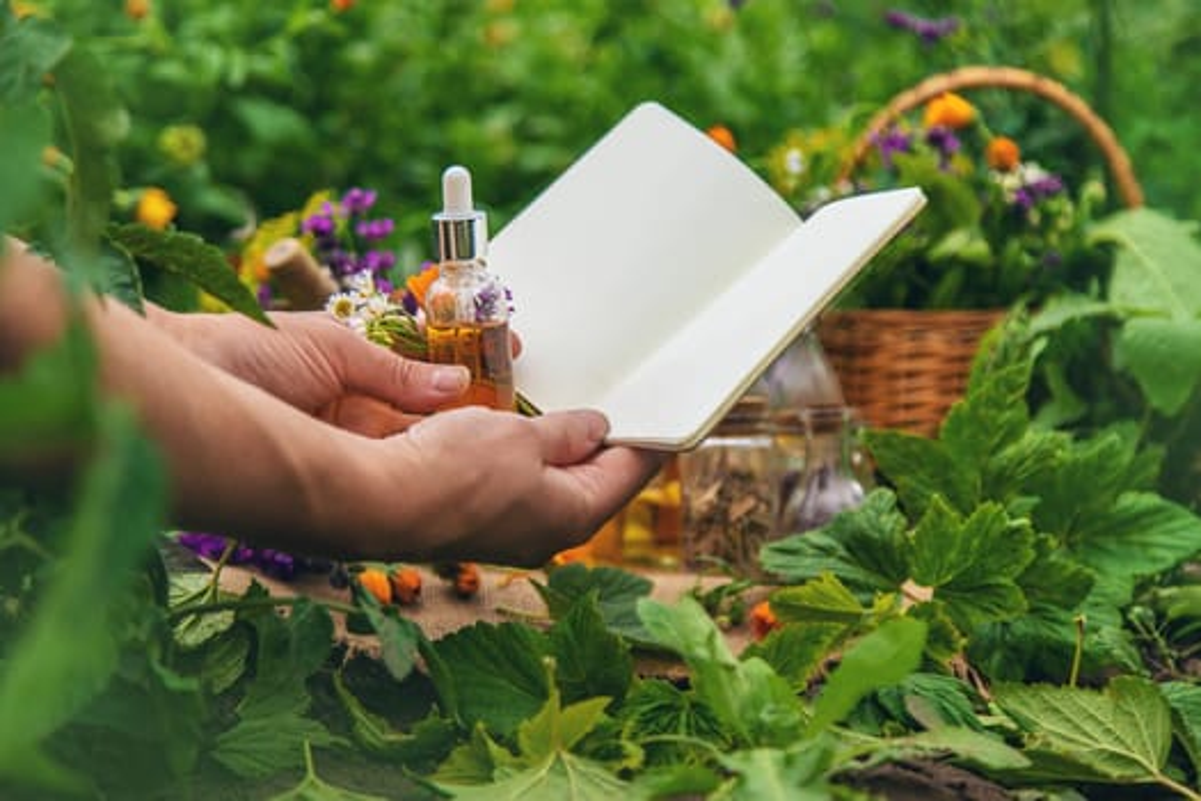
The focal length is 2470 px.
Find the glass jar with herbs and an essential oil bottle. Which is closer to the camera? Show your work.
Glass jar with herbs: at (733, 490), depth ≈ 137.6 cm
Essential oil bottle: at (467, 298), depth ≈ 118.2 cm
Depths: 118.2 < 137.6
Closer: essential oil bottle
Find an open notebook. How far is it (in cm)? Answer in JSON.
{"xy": [673, 278], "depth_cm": 124.6}
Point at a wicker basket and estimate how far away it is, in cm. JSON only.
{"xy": [936, 342], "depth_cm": 157.4}
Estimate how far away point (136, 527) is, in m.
0.782
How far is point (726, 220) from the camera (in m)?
1.253
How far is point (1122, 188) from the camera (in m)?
1.679
